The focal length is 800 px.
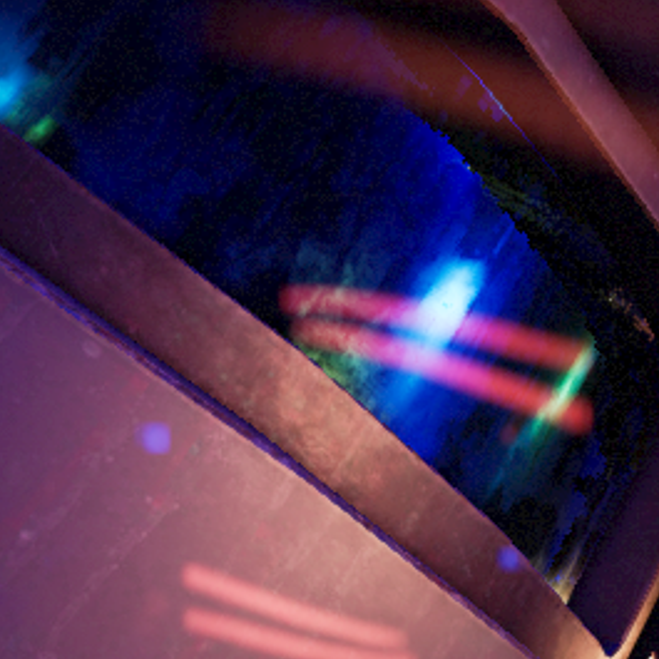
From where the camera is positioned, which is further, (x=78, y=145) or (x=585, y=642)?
(x=585, y=642)

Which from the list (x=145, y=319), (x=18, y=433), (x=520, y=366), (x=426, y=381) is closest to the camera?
(x=18, y=433)

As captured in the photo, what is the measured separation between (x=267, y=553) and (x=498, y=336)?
1354 millimetres

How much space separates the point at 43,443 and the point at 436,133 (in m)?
1.54

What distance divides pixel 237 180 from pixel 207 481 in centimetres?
108

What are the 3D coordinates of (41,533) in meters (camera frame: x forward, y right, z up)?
(1.04, -0.38, -0.27)

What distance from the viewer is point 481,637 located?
4.23 ft

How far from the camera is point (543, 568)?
2485mm

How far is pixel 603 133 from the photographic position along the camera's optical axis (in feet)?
7.59

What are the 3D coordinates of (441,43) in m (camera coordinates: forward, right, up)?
(2.36, 0.30, 0.73)

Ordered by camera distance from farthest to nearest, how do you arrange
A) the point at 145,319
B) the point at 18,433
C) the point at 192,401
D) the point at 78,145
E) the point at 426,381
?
1. the point at 426,381
2. the point at 78,145
3. the point at 145,319
4. the point at 192,401
5. the point at 18,433

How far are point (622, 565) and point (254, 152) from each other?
1.86m

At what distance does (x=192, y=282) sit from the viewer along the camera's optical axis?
1756mm

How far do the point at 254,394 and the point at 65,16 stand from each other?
1.03 m

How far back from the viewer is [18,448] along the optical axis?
1.06 m

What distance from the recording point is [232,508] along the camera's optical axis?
1125 millimetres

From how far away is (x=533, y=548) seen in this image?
2.41 metres

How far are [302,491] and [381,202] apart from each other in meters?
1.17

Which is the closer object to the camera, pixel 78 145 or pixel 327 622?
pixel 327 622

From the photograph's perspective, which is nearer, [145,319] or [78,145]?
[145,319]

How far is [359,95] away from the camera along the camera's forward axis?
2.23m

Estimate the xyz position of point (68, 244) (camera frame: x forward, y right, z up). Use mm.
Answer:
(1696, -523, 150)

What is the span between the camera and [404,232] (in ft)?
7.21
